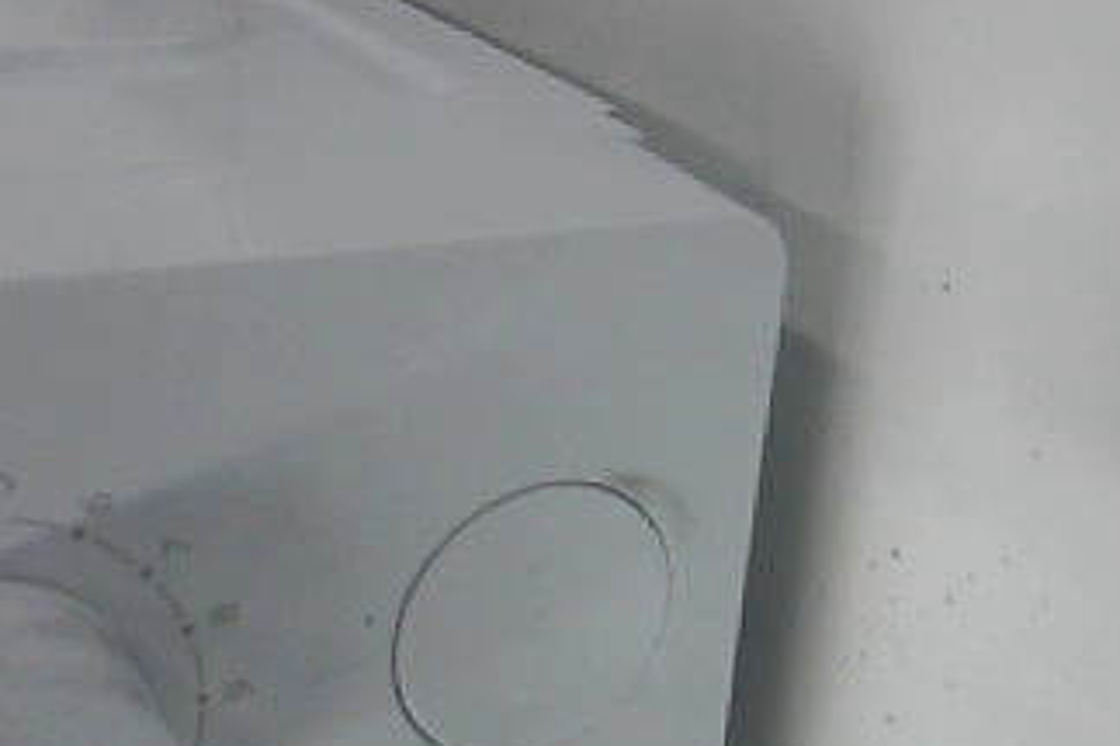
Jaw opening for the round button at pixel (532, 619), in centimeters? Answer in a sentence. A gripper closing on the round button at pixel (532, 619) needs an opening of about 3.4 centimeters.
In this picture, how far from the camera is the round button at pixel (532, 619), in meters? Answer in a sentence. The round button at pixel (532, 619) is at a depth of 0.189 meters.
